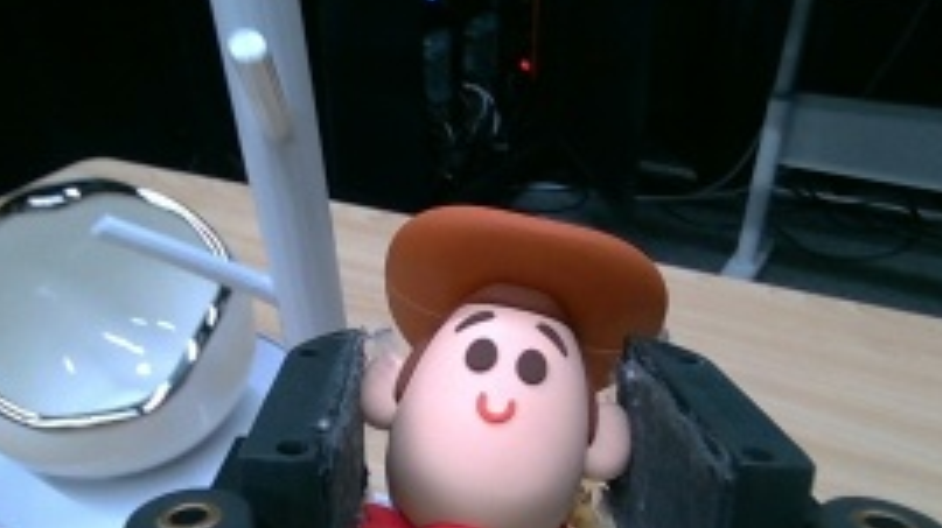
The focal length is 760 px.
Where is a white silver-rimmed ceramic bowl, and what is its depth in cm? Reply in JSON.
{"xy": [92, 344], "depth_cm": 37.5}
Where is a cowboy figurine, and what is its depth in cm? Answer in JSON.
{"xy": [527, 291], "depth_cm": 9.3}
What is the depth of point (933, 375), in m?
0.383
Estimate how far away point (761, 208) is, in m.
1.541
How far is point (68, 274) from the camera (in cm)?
36.2
